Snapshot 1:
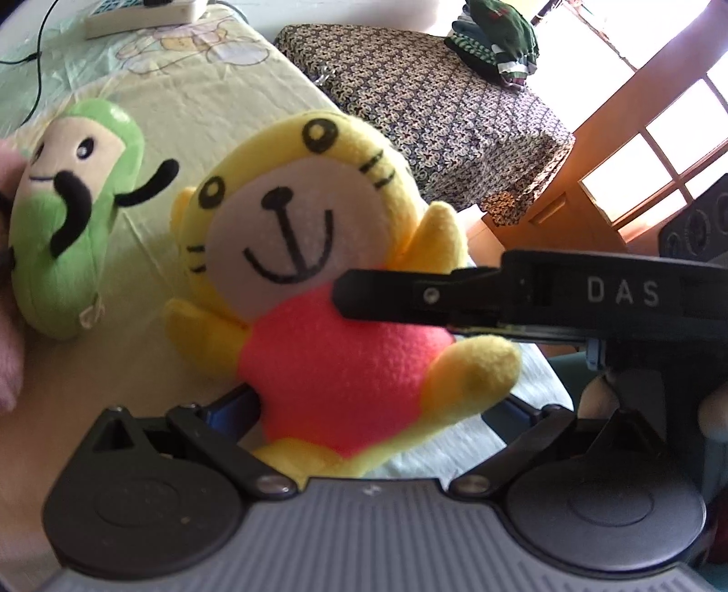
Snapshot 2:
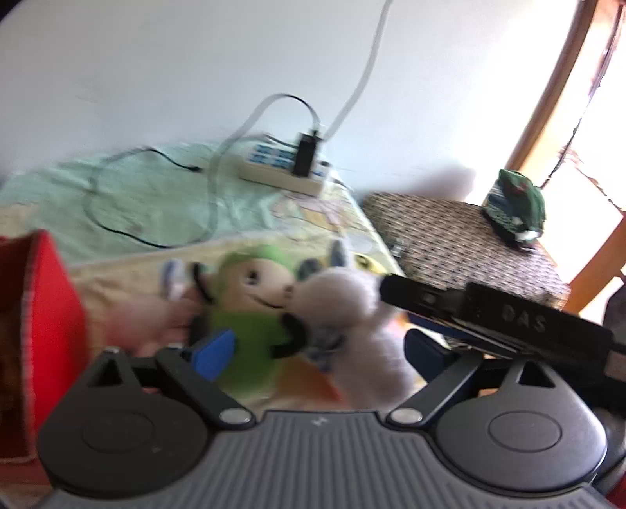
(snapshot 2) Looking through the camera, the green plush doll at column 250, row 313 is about nineteen centimetres away.
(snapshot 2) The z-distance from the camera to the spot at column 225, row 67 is forty-five centimetres.
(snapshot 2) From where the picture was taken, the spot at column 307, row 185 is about forty-seven centimetres away.
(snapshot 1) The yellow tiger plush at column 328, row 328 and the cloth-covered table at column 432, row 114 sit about fifty-six centimetres from each other.
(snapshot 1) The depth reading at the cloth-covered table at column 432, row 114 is fifty-four centimetres.
